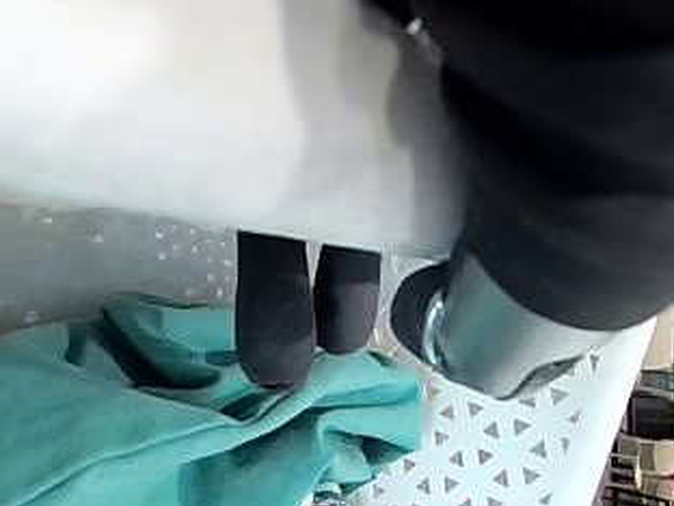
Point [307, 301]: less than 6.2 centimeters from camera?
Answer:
no
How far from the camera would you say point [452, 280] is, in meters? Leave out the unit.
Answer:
0.093
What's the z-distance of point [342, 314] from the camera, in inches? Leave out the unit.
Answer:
5.7
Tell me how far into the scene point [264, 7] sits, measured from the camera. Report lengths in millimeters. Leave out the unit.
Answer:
61
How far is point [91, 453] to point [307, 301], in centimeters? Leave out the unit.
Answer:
5.6
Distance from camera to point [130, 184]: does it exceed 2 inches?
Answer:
yes
